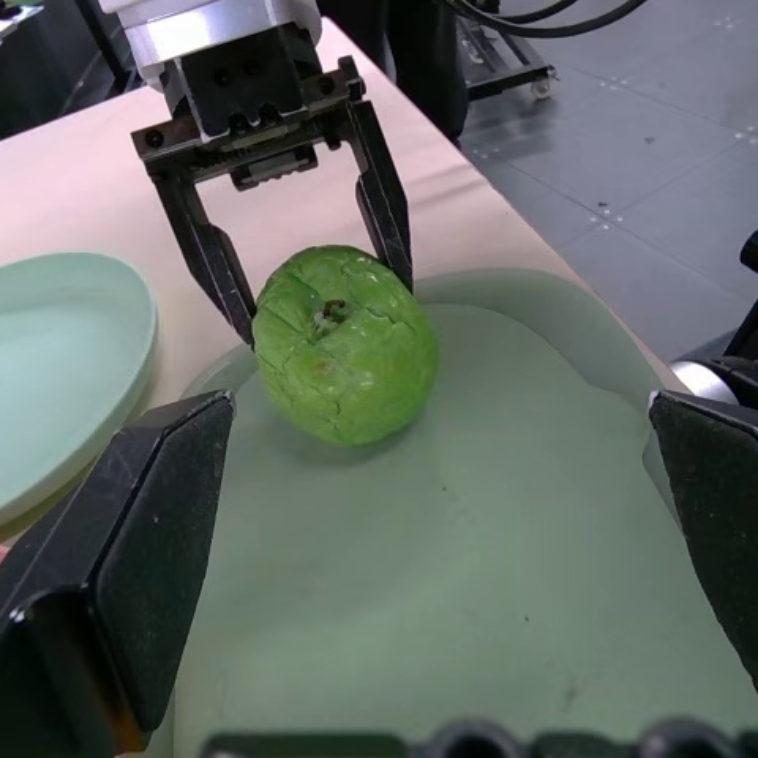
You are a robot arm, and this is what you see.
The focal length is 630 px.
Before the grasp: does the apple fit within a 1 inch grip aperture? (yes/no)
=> No
